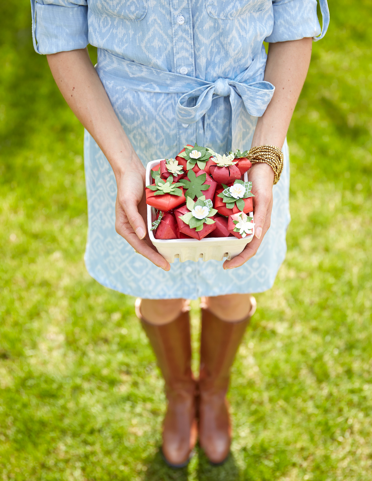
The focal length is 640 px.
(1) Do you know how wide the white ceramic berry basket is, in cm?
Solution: About 14.5 centimeters
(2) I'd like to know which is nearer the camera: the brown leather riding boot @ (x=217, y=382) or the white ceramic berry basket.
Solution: The white ceramic berry basket
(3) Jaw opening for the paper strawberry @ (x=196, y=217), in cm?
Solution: About 5.8 centimeters
